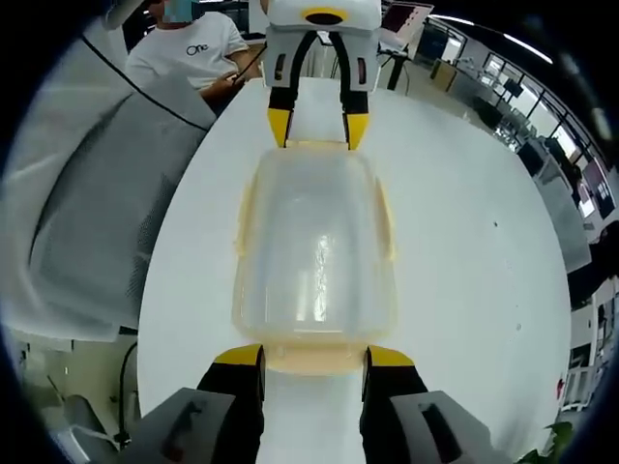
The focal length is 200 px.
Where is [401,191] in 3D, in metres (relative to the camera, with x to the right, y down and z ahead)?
(0.142, -0.087, 0.287)

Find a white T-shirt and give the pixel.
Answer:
[189, 54]

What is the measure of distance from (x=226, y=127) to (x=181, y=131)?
0.094 metres

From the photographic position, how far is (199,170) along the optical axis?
0.279 metres

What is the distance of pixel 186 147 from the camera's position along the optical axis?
0.308 meters

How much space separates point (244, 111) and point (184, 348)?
450 millimetres

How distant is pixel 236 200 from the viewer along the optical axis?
0.259 metres

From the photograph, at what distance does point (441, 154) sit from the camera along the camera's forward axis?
1.149 feet

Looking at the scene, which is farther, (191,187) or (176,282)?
(191,187)

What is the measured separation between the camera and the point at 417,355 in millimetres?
193

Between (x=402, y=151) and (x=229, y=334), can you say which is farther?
(x=402, y=151)

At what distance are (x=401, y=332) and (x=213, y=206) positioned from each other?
28.8 centimetres

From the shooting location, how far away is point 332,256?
0.194 meters

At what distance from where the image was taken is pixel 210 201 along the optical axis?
0.841 ft

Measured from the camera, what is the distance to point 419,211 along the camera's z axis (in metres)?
0.275

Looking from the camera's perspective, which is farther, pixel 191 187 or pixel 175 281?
pixel 191 187

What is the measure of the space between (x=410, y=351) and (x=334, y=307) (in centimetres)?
12.0

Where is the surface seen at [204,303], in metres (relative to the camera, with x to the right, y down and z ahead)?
(-0.120, 0.063, 0.203)
